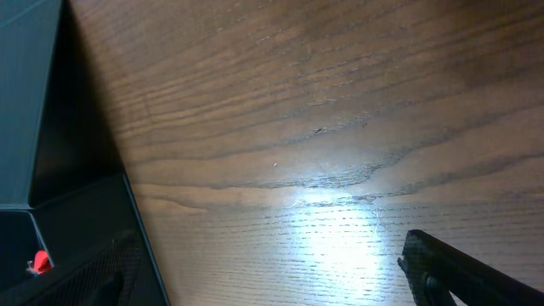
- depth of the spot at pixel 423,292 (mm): 84
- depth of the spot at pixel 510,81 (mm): 133
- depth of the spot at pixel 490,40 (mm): 132
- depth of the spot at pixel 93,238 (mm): 237
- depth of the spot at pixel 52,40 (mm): 228
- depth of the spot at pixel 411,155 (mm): 160
